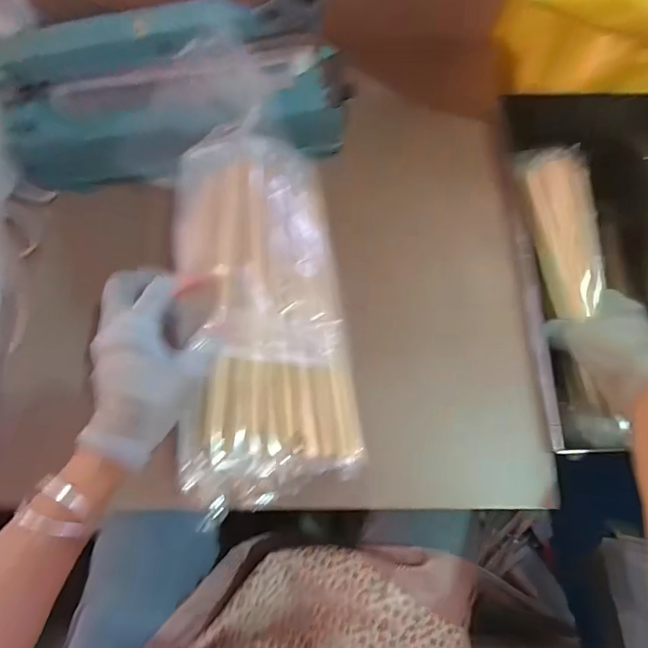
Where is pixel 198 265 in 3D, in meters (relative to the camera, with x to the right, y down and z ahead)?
(-0.104, -0.048, 0.359)

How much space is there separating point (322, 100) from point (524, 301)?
258mm

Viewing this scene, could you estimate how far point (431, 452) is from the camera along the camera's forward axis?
40.7 cm

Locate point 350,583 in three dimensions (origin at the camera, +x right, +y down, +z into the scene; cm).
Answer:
(2.5, 24.7, 41.0)

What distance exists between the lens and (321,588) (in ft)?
1.39

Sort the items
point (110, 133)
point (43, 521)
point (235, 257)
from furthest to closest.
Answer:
point (110, 133) → point (235, 257) → point (43, 521)

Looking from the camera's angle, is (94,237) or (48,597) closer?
(48,597)

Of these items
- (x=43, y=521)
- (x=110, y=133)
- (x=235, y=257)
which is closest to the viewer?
(x=43, y=521)

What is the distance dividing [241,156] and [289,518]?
64.8 centimetres

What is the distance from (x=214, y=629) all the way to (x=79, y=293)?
35.1 cm

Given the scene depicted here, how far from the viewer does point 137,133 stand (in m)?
0.41

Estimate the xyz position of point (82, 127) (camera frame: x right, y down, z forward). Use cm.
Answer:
(-21.8, -17.7, 39.0)

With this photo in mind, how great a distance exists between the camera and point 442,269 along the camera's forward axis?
42.6 cm

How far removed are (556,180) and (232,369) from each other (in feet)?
1.17

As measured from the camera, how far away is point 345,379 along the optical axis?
1.165 feet

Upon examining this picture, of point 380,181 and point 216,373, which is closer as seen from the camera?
point 216,373

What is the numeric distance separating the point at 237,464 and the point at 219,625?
0.20 meters

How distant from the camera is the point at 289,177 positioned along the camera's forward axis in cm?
39.2

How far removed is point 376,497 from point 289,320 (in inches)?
7.26

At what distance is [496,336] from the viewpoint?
16.20 inches

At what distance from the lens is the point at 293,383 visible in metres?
0.34

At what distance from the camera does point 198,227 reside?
14.81 inches
